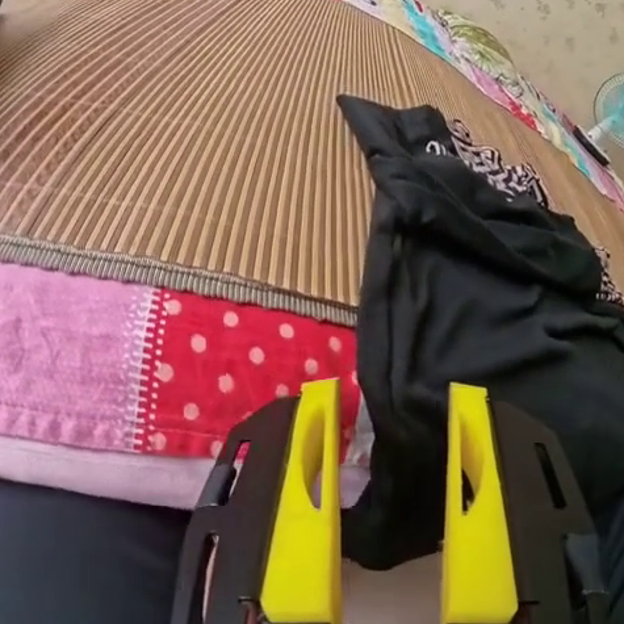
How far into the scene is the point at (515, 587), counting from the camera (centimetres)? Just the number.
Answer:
4.9
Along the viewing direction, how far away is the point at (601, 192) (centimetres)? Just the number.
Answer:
123.1
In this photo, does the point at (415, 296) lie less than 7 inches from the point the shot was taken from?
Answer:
no
